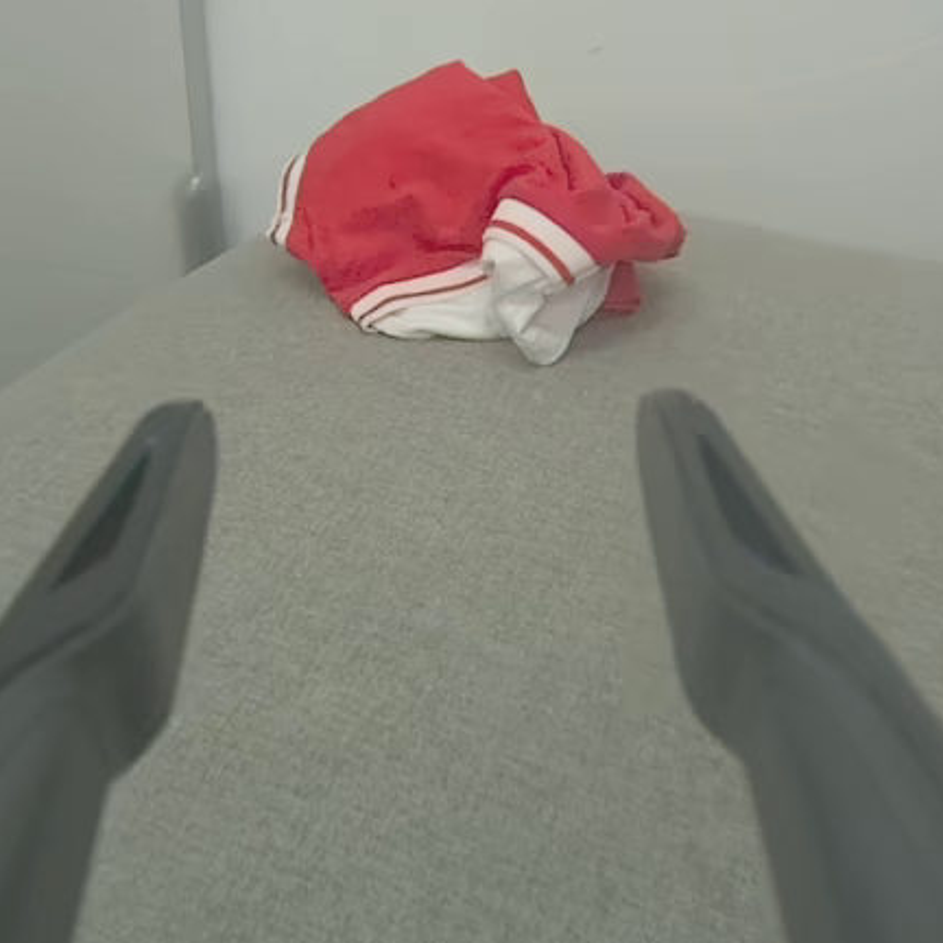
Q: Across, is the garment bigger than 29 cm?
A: No
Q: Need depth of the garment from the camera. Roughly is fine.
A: ~40 cm
